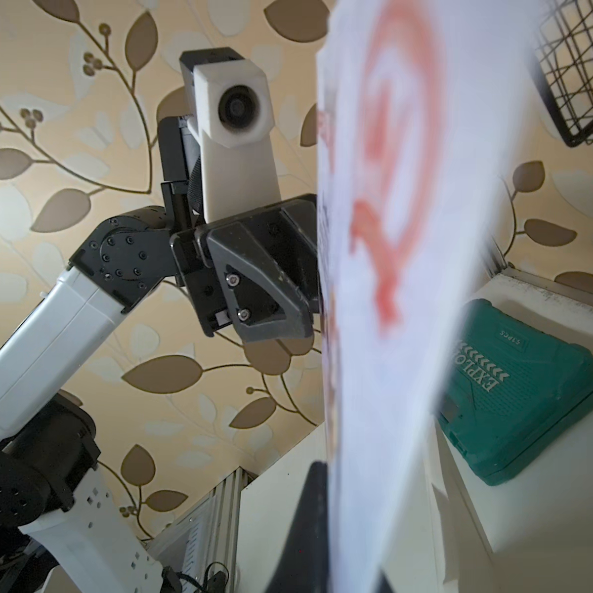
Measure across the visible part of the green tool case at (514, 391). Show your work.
Physical span ~ 19.6 cm
Edges: (475, 473), (543, 333)
Apparent span = sqrt((543 - 475)**2 + (473 - 333)**2) = 156 px
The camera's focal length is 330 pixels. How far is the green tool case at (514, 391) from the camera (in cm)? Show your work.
Distance from the camera = focal length * physical span / apparent span = 330 * 19.6 / 156 = 41.5 cm
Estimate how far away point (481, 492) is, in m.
0.411
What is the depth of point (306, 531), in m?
0.069
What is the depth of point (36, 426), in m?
0.338
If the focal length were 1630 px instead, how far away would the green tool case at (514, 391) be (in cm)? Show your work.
Distance from the camera = focal length * physical span / apparent span = 1630 * 19.6 / 156 = 204.8 cm
